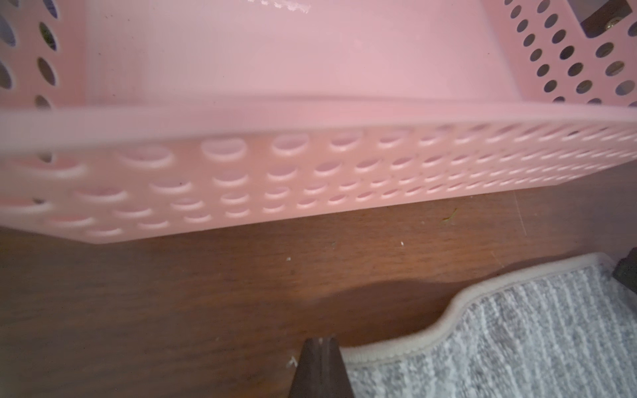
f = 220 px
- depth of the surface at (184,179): 0.063 m
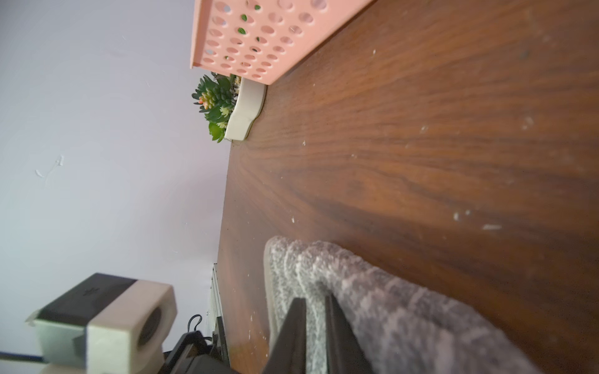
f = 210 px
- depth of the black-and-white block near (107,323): 0.099 m
